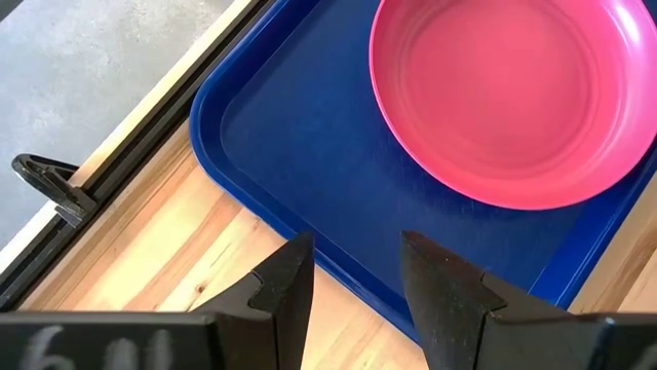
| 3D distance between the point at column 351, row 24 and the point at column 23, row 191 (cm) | 137.7 |
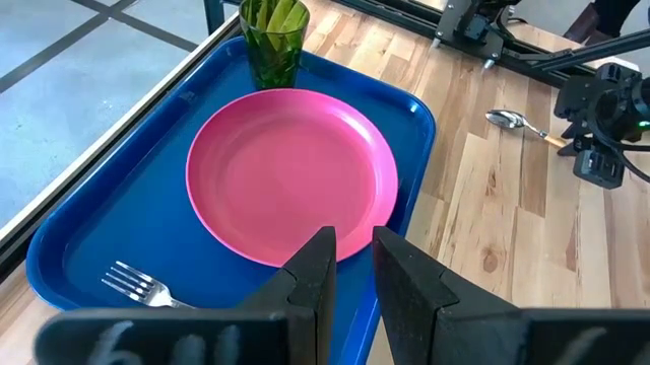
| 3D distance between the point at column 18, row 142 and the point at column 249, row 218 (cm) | 149.1 |
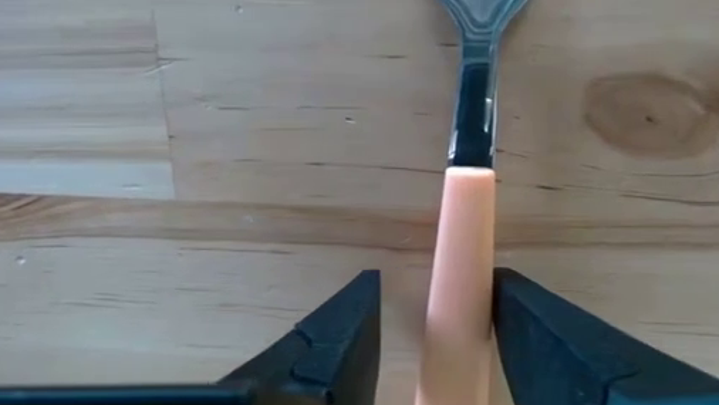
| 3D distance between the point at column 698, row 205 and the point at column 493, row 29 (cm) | 5.8 |
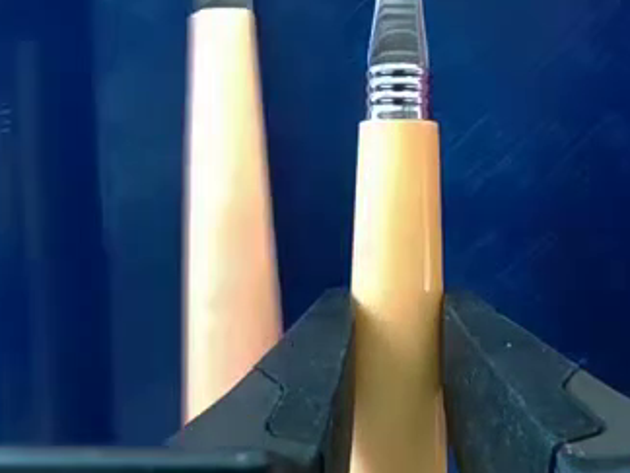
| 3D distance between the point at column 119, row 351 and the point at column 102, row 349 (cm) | 0.3 |
